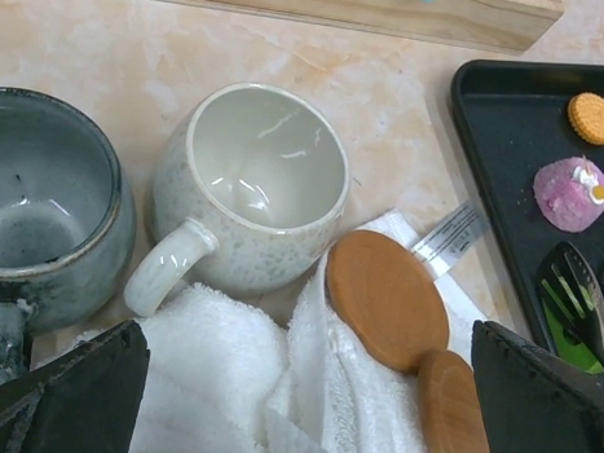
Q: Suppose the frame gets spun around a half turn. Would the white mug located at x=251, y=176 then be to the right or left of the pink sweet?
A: Right
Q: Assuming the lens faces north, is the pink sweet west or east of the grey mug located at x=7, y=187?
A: East
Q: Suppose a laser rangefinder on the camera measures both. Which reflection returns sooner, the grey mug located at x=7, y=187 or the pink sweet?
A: The grey mug
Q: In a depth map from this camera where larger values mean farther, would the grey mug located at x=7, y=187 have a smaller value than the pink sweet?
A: Yes
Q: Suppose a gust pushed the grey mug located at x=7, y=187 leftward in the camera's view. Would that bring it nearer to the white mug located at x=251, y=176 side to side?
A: No
